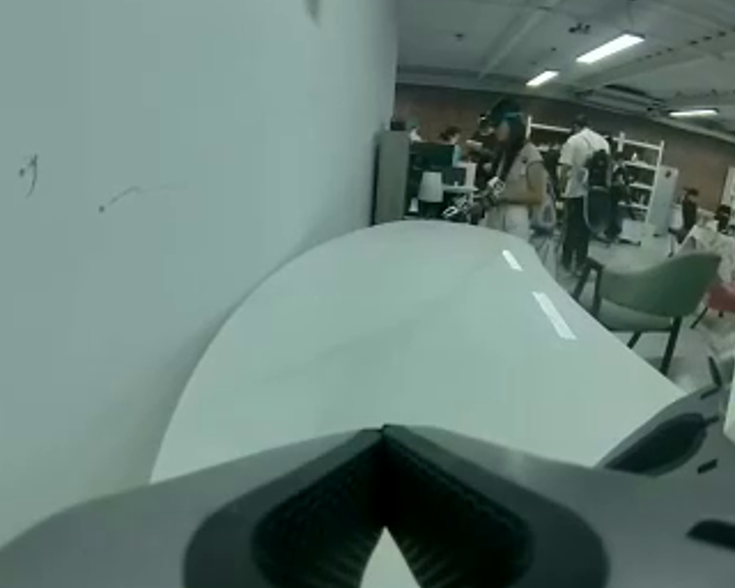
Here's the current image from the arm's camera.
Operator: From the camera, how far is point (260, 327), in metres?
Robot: About 0.428 metres.
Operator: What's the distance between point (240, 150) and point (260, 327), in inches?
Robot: That's roughly 9.1 inches.
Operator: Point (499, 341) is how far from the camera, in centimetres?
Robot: It's 43.5 centimetres away.
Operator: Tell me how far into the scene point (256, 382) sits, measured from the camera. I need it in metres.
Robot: 0.336 metres.
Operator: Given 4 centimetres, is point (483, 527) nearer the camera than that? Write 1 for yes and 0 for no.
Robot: 0
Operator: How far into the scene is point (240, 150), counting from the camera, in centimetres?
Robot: 41.4 centimetres.
